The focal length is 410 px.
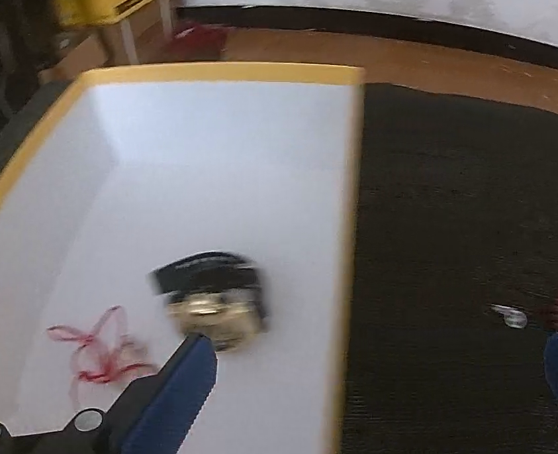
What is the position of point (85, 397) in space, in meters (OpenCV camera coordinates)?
(-0.142, 0.116, 0.243)

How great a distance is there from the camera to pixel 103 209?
0.35 meters

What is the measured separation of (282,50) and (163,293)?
4.378ft

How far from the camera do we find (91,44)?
1.05 meters

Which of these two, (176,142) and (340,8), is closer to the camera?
(176,142)

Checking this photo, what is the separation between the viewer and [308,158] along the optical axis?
34.6 centimetres

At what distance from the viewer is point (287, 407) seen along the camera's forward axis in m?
0.23

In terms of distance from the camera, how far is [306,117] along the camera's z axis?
12.25 inches

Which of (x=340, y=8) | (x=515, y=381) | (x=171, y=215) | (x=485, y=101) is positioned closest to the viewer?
(x=515, y=381)

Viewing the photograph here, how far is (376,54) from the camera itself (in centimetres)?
136.6

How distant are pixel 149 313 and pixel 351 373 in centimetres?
14.8

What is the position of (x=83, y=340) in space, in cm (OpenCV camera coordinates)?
(-15.0, 8.2, 27.1)

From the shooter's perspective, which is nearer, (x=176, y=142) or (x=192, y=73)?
(x=192, y=73)

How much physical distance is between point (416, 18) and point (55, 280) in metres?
1.51

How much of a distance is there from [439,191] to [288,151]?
138 millimetres

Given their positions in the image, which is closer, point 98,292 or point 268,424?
point 268,424

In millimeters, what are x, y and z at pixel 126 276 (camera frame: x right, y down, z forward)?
(-122, 38, 303)

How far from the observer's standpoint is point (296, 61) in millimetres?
1363

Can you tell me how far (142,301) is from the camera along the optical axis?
0.29 m

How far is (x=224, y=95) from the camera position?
0.31m

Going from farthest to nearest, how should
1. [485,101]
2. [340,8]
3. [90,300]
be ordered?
1. [340,8]
2. [485,101]
3. [90,300]

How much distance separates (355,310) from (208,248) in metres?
0.12

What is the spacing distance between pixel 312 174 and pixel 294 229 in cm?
6.1
